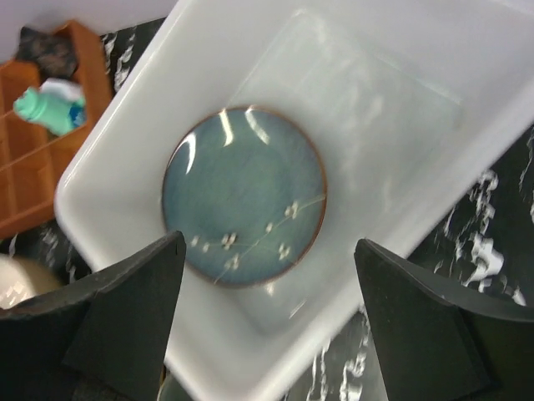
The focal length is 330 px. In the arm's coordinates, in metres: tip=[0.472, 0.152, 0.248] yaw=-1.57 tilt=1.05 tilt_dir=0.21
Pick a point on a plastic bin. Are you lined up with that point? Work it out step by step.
Plastic bin: pixel (410, 92)
Going straight down, the gripper lands at: (339, 249)
Error right in the picture ≈ 0.084 m
Error up in the picture ≈ 0.167 m
Picture right, in the arm's axes = (cos(yaw), sin(yaw)) = (cos(-1.57), sin(-1.57)) = (0.001, -1.000)
Picture up, in the arm's axes = (-sin(yaw), cos(yaw)) = (1.000, 0.001)
Move = error right × picture right + error up × picture up = 0.084 × (0.001, -1.000) + 0.167 × (1.000, 0.001) = (0.167, -0.084) m
Goal = tip + move = (0.472, 0.152) + (0.167, -0.084) = (0.639, 0.068) m
Length of the move = √(0.167² + (-0.084)²) = 0.187 m
Lined up (within 0.02 m)? 0.187 ≥ 0.02, so no
